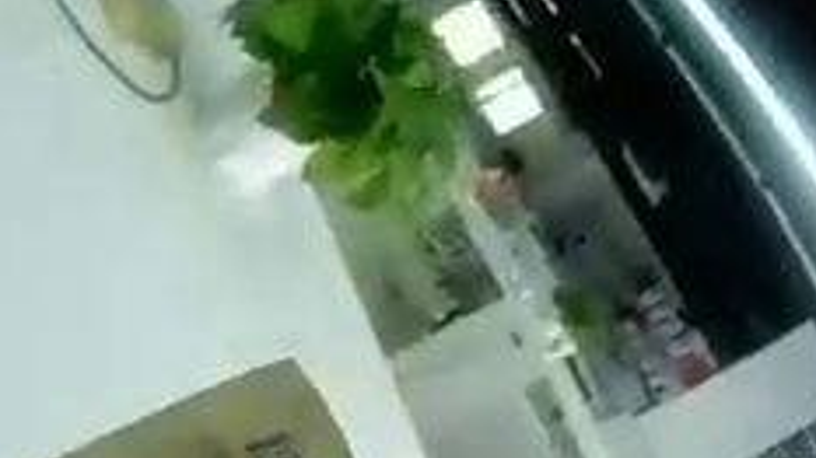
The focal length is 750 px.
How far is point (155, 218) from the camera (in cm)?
69.0
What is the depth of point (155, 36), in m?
0.846
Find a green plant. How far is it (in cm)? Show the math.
Pixel: (365, 92)
Edges: (295, 138), (426, 23)
Size in pixels = √((426 − 295)² + (138 − 23)²) = 174 px
True size ≈ 20.1 cm
Distance = focal length × true size ÷ size in pixels = 750 × 20.1 ÷ 174 = 86.6 cm
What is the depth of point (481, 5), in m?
5.478
